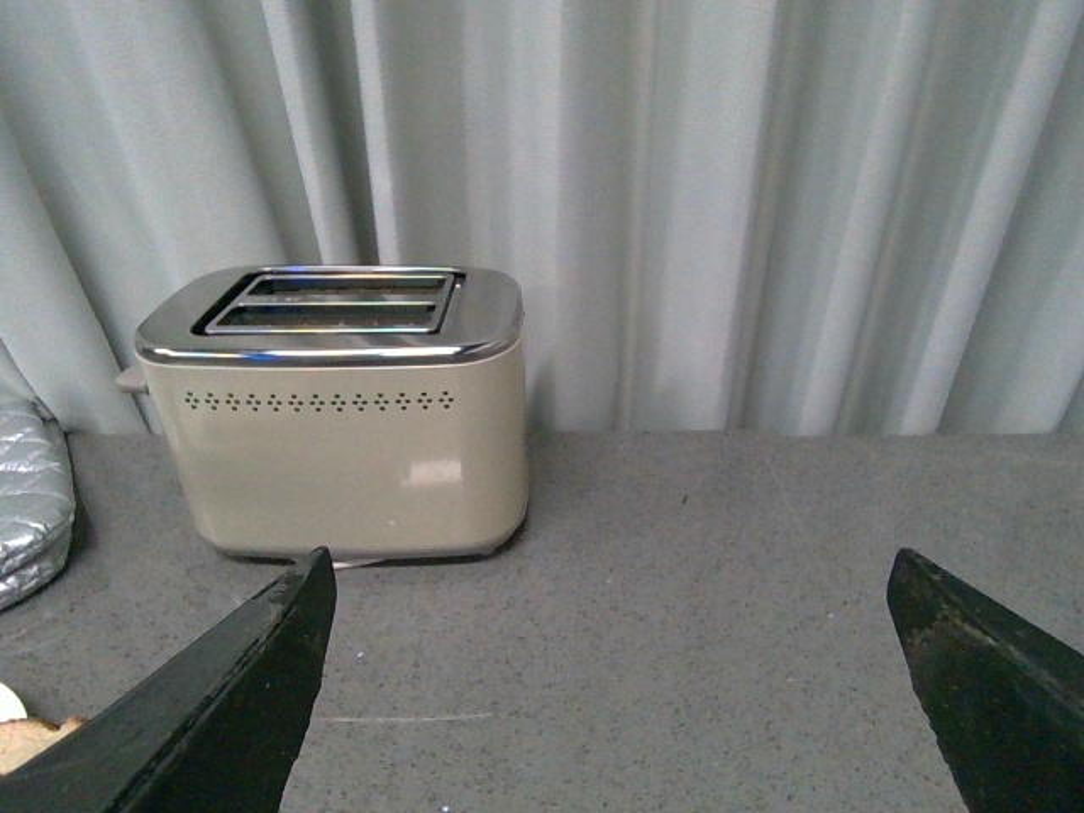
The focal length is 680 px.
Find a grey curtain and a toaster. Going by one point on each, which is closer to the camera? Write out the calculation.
Grey curtain: at (763, 204), depth ≈ 57.4 cm
Toaster: at (341, 425), depth ≈ 43.1 cm
Depths: 43.1 < 57.4
Closer: toaster
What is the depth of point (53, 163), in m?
0.57
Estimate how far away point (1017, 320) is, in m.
0.65
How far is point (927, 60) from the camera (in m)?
0.50
